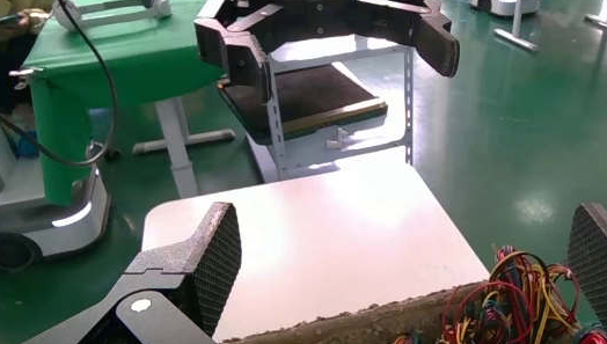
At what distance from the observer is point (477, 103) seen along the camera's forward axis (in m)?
2.836

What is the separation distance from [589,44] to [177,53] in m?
3.270

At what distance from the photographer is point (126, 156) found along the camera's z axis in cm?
274.2

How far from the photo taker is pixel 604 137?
239.2cm

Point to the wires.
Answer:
[503, 321]

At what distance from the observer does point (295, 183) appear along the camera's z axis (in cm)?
110.1

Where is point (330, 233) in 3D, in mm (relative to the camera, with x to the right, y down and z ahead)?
(53, 115, 943)

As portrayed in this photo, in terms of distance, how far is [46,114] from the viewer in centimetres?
137.4

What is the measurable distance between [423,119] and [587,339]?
8.040 ft

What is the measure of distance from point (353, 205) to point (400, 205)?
9.3 centimetres

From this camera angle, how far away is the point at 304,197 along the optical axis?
41.47 inches

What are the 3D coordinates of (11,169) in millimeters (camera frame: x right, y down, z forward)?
(-1104, -7, 2080)

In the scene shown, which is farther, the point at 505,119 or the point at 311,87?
the point at 505,119

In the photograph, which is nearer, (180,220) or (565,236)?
(180,220)

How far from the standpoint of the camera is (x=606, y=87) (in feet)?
9.393

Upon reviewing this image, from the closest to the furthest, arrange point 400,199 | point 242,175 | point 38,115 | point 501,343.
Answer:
1. point 501,343
2. point 400,199
3. point 38,115
4. point 242,175

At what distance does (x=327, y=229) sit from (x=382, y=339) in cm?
51.5

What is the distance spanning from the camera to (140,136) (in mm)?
2920
